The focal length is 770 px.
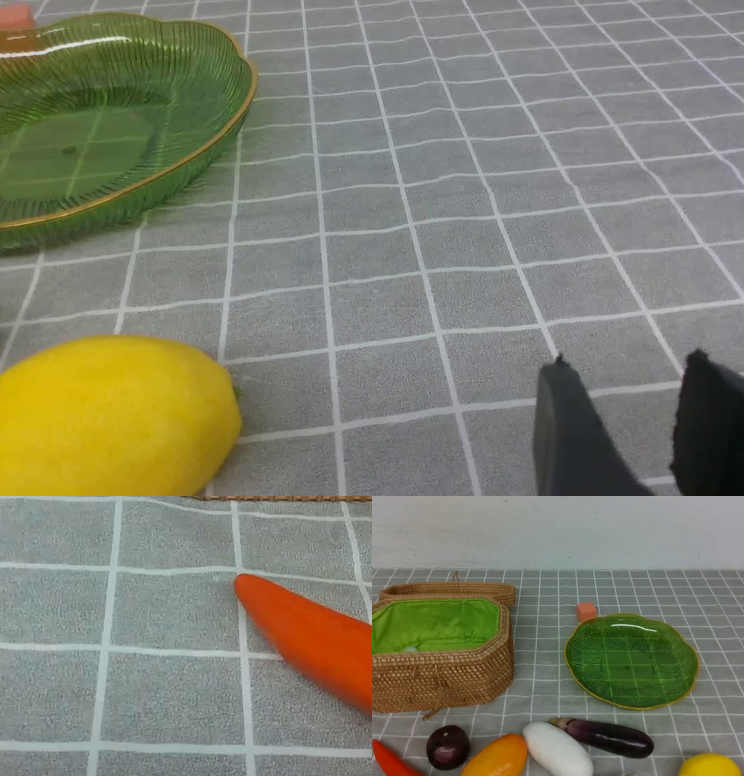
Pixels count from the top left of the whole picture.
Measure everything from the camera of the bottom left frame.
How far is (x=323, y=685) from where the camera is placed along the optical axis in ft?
0.830

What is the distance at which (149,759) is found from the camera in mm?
235

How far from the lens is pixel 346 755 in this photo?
241 mm

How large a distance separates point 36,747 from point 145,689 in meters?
0.039

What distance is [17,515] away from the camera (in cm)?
30.7

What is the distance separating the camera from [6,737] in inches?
9.32

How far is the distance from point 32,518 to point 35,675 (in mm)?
80

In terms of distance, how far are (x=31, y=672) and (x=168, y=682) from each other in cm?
4.5

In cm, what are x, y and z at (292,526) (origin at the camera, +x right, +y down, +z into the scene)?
(4.4, -4.6, 31.6)

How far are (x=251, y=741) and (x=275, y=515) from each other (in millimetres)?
116

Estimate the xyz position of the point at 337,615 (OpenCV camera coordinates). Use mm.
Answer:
(52, -7, 263)

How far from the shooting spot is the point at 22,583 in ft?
0.924

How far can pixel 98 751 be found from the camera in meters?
0.235

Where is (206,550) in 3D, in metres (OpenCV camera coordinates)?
(0.008, -0.034, 0.301)

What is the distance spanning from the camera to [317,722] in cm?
24.9

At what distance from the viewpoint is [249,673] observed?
260 mm
